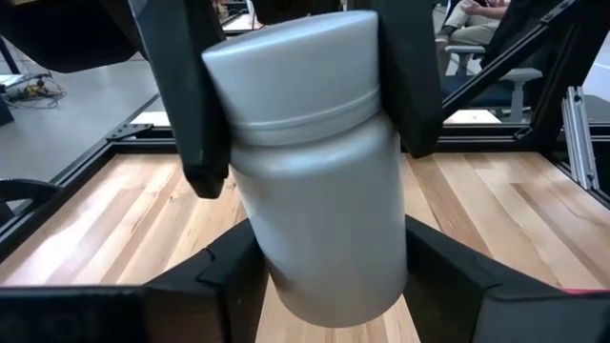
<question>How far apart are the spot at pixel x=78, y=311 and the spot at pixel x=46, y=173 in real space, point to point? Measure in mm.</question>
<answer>Roughly 2714 mm</answer>
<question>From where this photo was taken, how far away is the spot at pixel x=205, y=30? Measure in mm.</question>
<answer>Roughly 63 mm</answer>
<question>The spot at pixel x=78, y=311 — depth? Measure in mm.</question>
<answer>Roughly 35 mm</answer>
